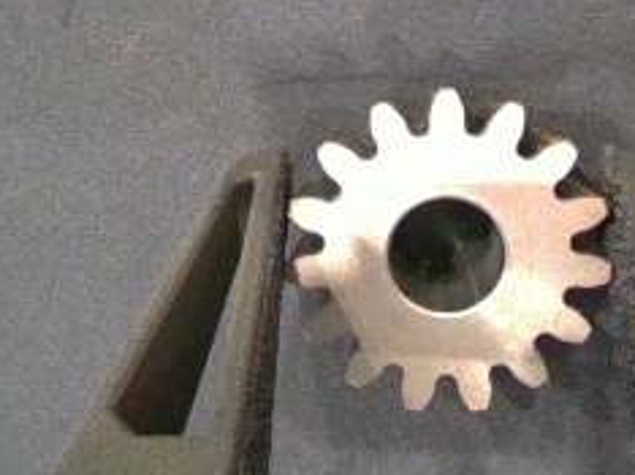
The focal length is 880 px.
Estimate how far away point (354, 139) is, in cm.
13.3
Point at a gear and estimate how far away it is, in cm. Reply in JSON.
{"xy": [449, 267], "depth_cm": 12.7}
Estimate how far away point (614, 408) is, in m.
0.140
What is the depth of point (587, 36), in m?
0.131
